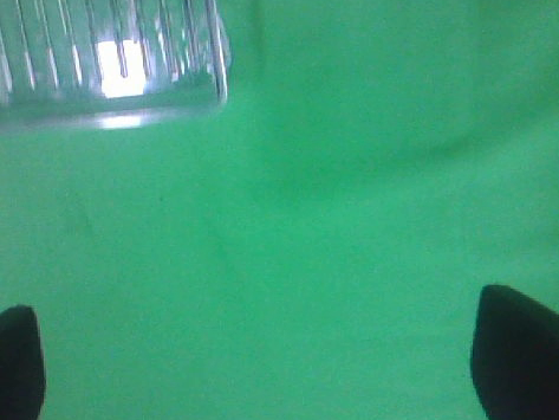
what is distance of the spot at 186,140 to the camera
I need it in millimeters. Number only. 279
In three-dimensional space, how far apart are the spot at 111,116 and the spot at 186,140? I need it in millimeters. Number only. 37
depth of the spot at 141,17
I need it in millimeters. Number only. 262
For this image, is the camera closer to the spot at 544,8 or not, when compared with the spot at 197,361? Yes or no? Yes.
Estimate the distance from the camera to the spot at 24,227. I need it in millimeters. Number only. 293
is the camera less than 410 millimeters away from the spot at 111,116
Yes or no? Yes.
